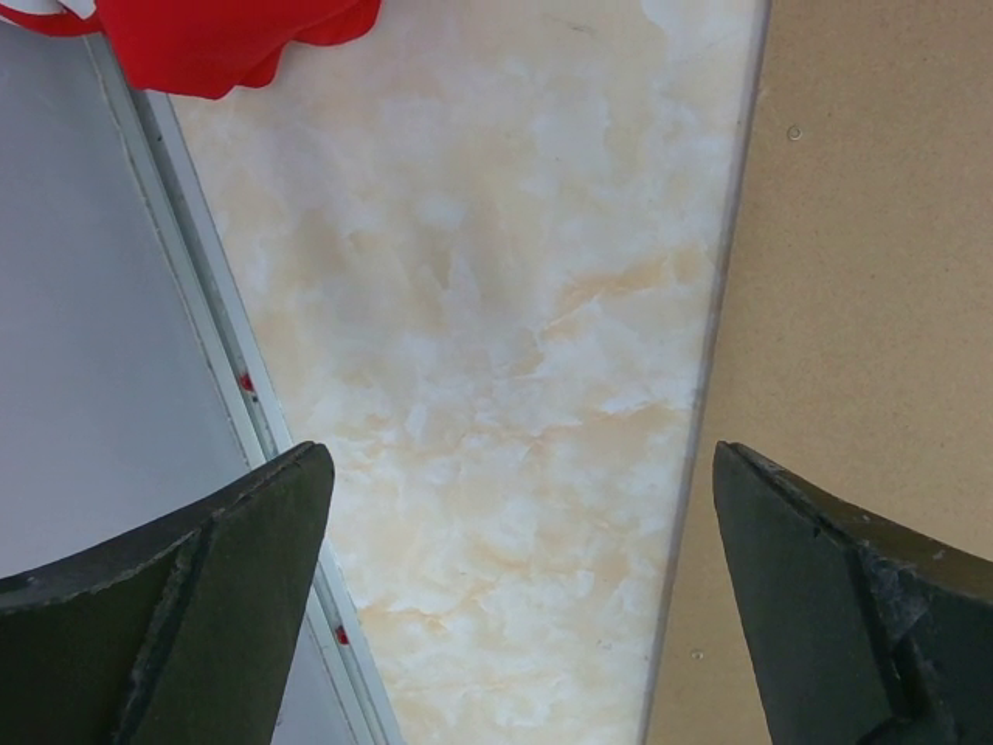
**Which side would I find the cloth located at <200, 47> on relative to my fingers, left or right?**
left

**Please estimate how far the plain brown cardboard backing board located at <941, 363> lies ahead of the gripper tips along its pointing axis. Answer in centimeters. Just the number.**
6.3

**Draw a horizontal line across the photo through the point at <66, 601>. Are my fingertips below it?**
No

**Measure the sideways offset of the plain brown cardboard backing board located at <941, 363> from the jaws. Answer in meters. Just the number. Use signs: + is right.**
0.139

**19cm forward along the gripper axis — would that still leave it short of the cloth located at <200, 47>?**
No

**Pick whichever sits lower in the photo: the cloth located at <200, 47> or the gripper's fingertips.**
The gripper's fingertips

